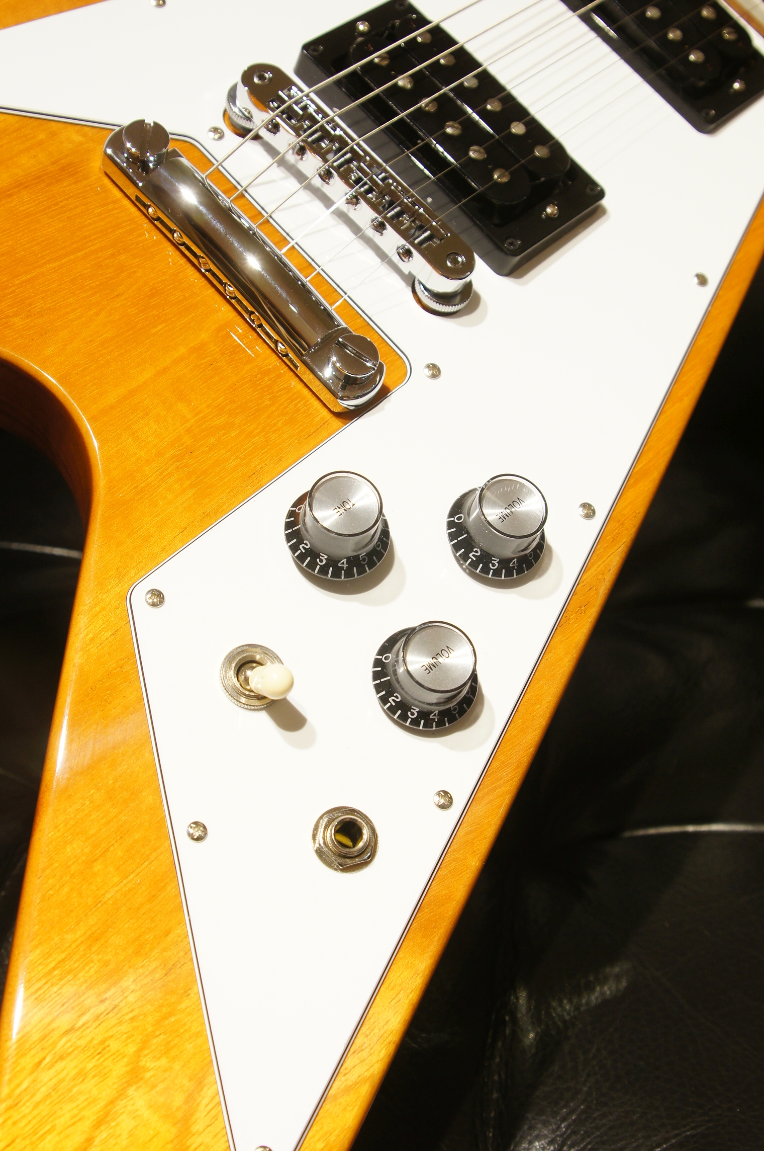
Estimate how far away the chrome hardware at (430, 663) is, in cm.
33.6
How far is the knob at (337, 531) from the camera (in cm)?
34.7
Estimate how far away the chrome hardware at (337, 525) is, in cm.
34.7
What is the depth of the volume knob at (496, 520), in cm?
35.8
